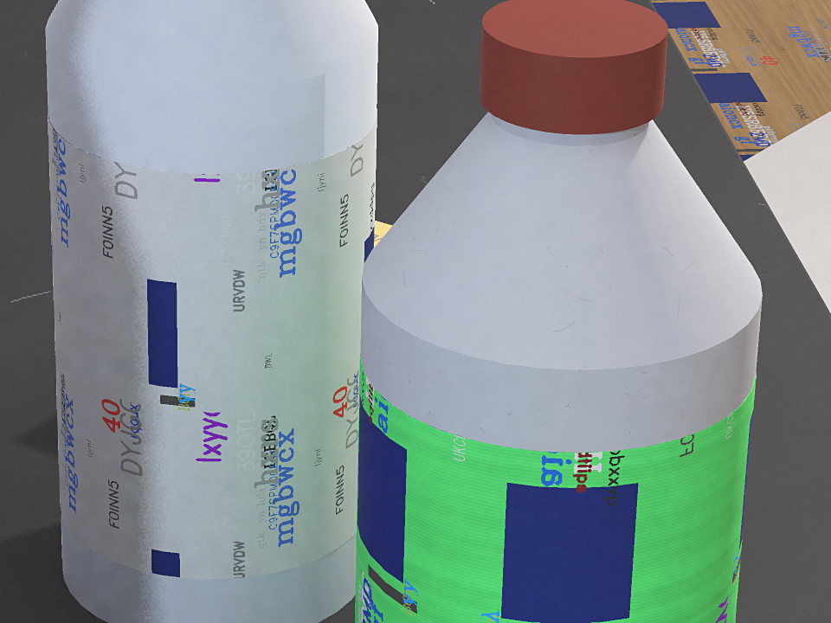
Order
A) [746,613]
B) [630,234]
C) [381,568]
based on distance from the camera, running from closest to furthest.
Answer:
[630,234]
[381,568]
[746,613]

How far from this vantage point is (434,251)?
47.3 centimetres

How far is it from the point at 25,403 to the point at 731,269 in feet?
0.778

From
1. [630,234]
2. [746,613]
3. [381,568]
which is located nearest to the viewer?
[630,234]

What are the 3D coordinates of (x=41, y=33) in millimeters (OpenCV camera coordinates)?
(-113, -84, 885)

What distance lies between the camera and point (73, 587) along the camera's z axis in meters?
0.592

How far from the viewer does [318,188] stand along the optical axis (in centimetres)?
54.4

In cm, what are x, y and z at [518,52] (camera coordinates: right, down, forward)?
(1.6, -4.1, 46.1)

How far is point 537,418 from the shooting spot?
1.525ft

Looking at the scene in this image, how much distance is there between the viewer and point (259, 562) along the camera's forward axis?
1.876 feet

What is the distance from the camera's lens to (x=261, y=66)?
529mm

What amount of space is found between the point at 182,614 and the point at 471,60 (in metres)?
0.333

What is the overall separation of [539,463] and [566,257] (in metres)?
0.033

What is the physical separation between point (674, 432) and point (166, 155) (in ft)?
0.385

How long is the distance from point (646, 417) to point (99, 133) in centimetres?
12.9

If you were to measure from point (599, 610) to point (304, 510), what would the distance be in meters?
0.106

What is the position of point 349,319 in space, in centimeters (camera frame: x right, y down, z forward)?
(-1.3, 0.2, 56.4)

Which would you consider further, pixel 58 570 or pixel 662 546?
pixel 58 570

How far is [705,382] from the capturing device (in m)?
0.471

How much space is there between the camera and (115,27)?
0.532m

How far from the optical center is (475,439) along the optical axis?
1.541 ft

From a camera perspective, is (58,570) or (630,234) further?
(58,570)
